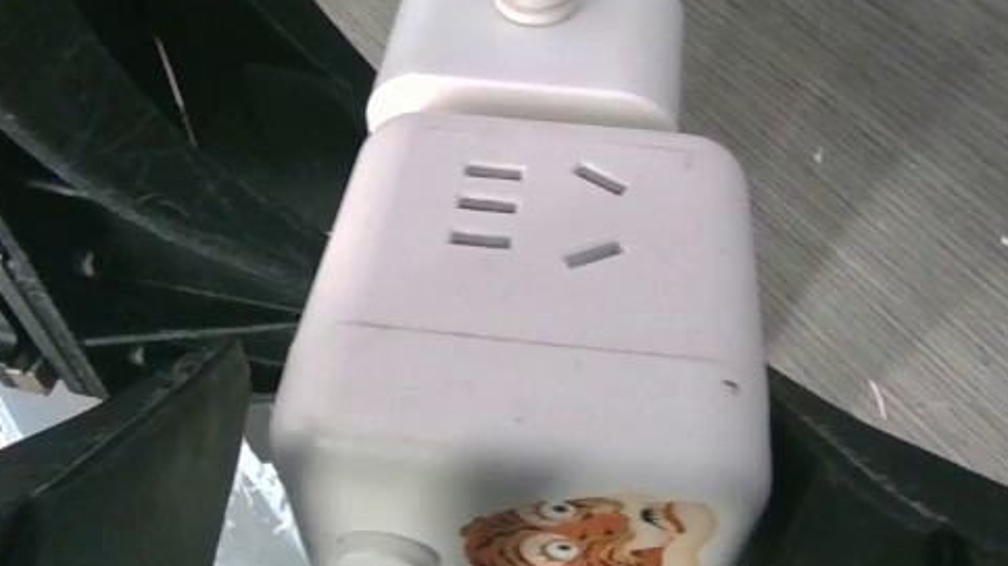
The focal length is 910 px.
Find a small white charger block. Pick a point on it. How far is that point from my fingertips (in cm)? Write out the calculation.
Where the fingertips would meet: at (473, 367), depth ≈ 14.9 cm
Small white charger block: at (524, 456), depth ≈ 9.9 cm
Ahead = object depth - fingertip depth = 9.9 - 14.9 = -5.0 cm
Right of the fingertips ≈ 0.7 cm
Down from the fingertips ≈ 0.4 cm
Straight-line distance = √(ahead² + right² + down²) = √((-5.0)² + 0.7² + 0.4²) = 5.1 cm
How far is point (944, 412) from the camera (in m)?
0.21
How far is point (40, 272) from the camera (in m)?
0.15
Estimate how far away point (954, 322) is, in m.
0.20
